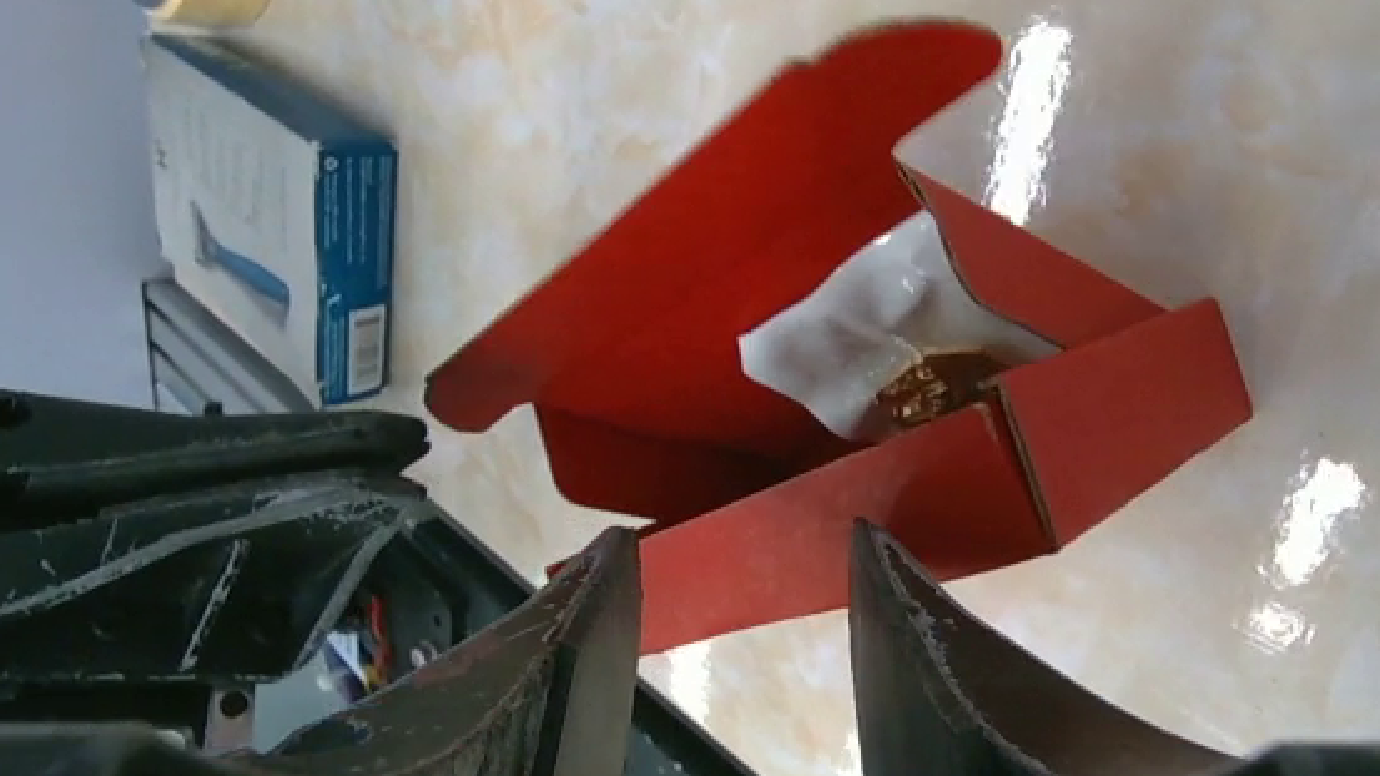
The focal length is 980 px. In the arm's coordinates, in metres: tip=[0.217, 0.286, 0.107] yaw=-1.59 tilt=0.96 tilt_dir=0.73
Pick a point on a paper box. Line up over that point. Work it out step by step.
Paper box: at (625, 360)
Going straight down, the gripper lands at: (801, 525)
Offset right in the picture ~ -0.058 m
Offset up in the picture ~ 0.019 m
Picture right, in the arm's axes = (cos(yaw), sin(yaw)) = (cos(-1.59), sin(-1.59)) = (-0.019, -1.000)
Picture up, in the arm's axes = (-sin(yaw), cos(yaw)) = (1.000, -0.019)
Move = offset right * picture right + offset up * picture up = -0.058 * (-0.019, -1.000) + 0.019 * (1.000, -0.019) = (0.020, 0.058) m
Goal = tip + move = (0.217, 0.286) + (0.020, 0.058) = (0.237, 0.344) m
Distance to move = sqrt(0.020**2 + 0.058**2) = 0.061 m
Lined up already (within 0.02 m)? 0.061 >= 0.02, so no
